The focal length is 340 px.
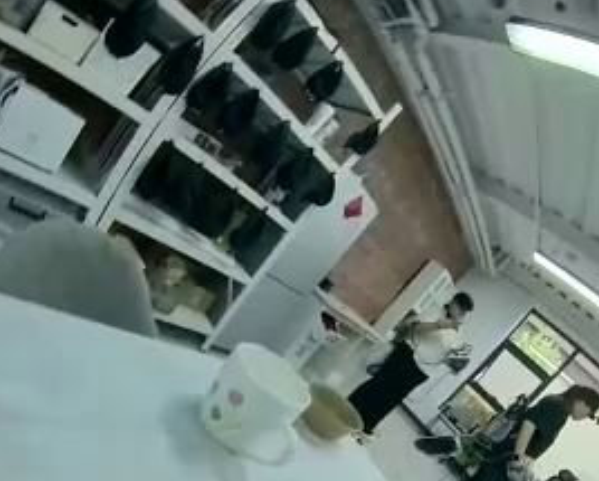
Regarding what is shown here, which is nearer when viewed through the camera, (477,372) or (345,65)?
(345,65)

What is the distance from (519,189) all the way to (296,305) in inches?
117.18

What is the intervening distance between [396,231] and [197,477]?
13.873 feet

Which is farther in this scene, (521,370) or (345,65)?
(521,370)

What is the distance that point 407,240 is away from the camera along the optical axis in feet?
14.724

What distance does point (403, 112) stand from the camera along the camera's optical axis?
340.6cm

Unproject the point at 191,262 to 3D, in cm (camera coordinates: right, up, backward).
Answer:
(-78.9, -13.9, -244.9)

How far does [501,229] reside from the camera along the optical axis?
4.812 meters

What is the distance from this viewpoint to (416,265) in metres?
4.895

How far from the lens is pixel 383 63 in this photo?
3.024 meters

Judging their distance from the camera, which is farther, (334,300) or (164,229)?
(334,300)

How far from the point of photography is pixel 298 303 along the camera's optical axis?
284.5 centimetres

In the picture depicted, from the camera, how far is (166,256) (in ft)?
7.628

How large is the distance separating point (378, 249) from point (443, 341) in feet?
5.642

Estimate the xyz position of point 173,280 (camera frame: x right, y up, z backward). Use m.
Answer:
(-0.847, -0.239, -2.213)

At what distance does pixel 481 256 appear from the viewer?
16.889 ft

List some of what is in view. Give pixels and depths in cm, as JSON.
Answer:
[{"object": "mug", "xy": [253, 403], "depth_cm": 30.9}]

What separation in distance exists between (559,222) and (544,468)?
3.746 m
